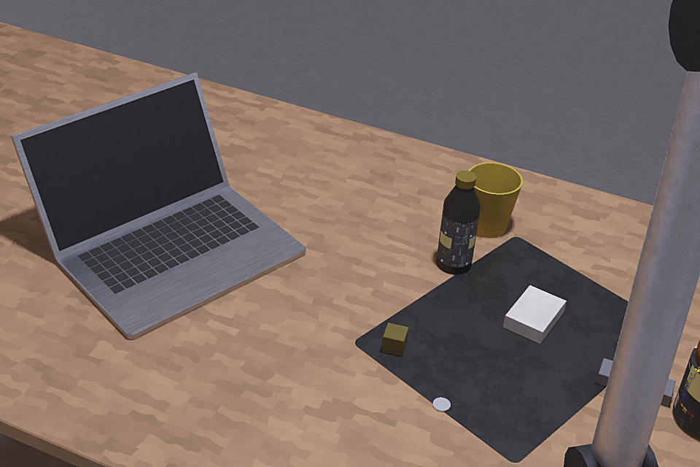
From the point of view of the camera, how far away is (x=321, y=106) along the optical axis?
314.5 centimetres

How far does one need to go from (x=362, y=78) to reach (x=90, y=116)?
1.83m

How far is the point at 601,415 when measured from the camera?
1101mm

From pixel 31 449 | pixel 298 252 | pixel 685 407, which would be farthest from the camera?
pixel 31 449

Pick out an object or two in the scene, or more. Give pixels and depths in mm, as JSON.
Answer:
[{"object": "cup", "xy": [496, 203], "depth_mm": 1596}, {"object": "laptop", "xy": [147, 206], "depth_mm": 1624}]

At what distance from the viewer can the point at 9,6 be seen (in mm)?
3583

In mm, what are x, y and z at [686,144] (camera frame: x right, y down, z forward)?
(294, -78, 881)

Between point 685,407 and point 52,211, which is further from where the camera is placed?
point 52,211

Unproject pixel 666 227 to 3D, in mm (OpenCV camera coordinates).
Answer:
(292, -6, 931)

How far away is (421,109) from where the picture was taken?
3.15 m

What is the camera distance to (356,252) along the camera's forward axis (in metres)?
1.61

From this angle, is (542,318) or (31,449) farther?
(31,449)

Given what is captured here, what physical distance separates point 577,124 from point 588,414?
1.90m

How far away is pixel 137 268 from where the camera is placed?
153.3 cm

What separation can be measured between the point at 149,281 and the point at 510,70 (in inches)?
84.32

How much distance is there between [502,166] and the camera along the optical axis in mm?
1648

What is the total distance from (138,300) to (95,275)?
0.09m

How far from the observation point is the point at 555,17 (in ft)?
12.19
